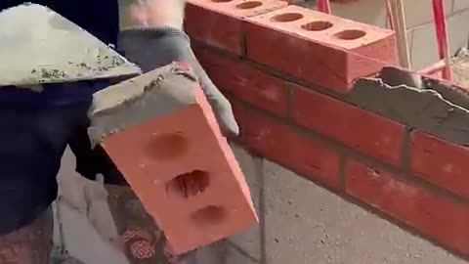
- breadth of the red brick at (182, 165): 0.1 m.
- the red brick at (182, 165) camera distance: 1.2 m.
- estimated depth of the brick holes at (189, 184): 1.3 m.
